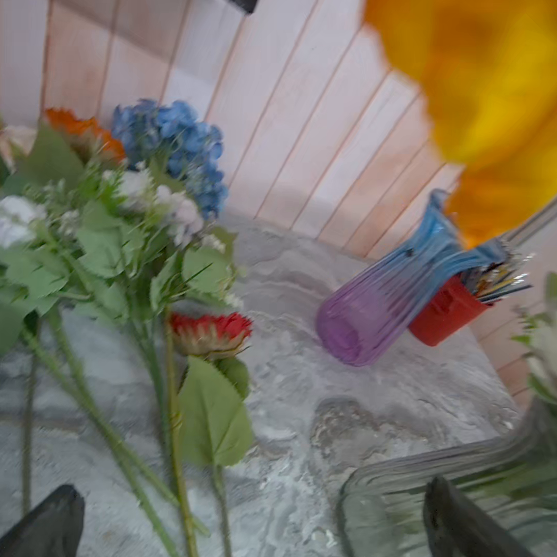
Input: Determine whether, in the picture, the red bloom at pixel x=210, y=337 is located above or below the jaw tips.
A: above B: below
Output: A
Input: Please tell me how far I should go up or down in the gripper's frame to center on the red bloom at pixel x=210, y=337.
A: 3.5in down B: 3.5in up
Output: A
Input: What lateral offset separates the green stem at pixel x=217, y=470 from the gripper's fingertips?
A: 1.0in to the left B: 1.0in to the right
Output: A
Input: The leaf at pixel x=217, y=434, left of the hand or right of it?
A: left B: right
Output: A
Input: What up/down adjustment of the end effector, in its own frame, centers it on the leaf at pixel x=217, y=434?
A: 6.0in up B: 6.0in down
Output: B
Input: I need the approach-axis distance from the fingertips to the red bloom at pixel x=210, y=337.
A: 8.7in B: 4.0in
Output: A
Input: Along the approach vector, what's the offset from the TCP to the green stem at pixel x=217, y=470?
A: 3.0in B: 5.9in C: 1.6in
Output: B
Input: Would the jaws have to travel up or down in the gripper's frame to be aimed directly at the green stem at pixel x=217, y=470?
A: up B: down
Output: B
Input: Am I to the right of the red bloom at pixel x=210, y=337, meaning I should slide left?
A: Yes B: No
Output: A
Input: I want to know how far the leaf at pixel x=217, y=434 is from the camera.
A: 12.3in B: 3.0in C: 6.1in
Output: A
